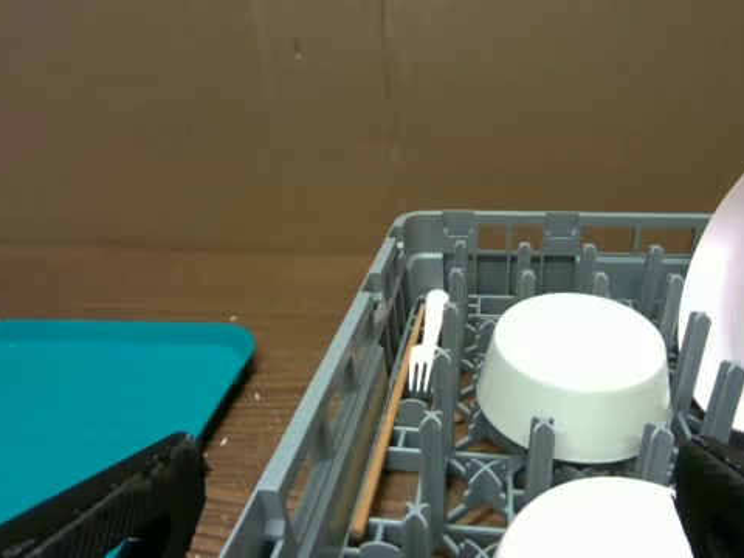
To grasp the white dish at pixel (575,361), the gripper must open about 103 millimeters.
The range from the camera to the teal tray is 406 millimeters.
